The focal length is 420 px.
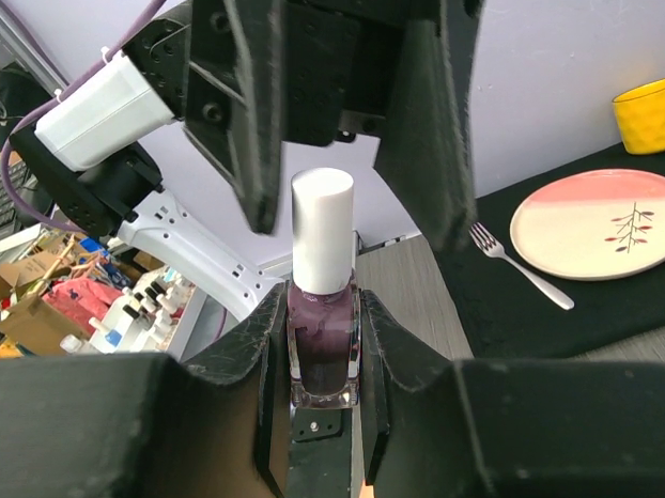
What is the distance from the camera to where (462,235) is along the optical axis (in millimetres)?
113

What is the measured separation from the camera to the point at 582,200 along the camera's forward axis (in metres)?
0.584

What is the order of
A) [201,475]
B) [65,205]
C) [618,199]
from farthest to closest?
1. [618,199]
2. [65,205]
3. [201,475]

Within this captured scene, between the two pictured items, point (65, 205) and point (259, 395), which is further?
point (65, 205)

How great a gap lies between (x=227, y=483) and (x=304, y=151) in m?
0.686

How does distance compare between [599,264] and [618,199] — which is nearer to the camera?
[599,264]

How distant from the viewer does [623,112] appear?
0.589m

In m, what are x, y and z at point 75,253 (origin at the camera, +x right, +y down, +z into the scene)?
(-1.797, 0.034, 2.918)

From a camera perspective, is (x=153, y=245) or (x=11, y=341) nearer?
(x=153, y=245)

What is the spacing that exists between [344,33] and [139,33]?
0.543 ft

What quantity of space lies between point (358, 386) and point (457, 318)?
18.33 inches

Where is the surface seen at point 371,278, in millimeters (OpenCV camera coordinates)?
(66, 49, 706)

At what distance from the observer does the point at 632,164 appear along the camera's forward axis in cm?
60.1

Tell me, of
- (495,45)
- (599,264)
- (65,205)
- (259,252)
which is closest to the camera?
(65,205)

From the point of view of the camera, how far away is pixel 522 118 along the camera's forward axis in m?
0.656

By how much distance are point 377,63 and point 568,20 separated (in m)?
0.560

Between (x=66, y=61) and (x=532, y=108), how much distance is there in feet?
2.407

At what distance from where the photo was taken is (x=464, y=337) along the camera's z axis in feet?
1.746

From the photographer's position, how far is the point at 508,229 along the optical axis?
0.620 metres

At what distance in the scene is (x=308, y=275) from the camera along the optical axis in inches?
4.31

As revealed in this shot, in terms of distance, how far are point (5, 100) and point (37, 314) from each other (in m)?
2.014

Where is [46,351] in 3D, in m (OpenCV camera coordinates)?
(-1.605, 0.573, 2.343)

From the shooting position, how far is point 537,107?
64.5cm
